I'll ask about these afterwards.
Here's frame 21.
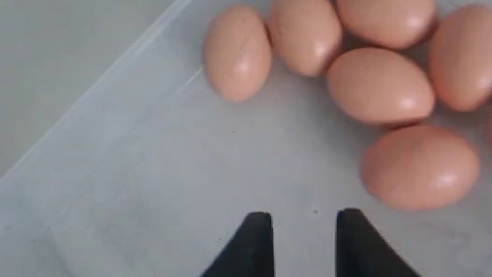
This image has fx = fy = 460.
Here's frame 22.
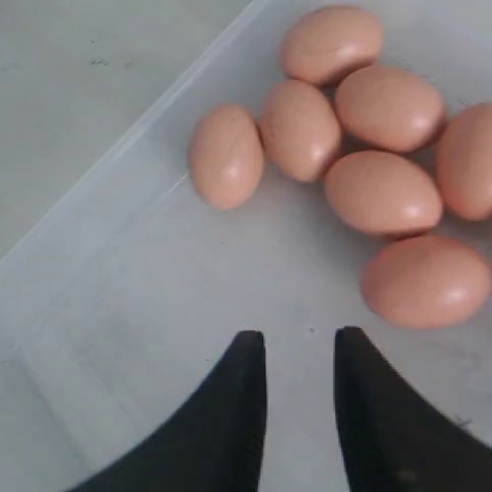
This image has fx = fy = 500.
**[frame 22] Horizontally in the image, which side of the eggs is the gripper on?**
left

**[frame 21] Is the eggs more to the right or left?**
right

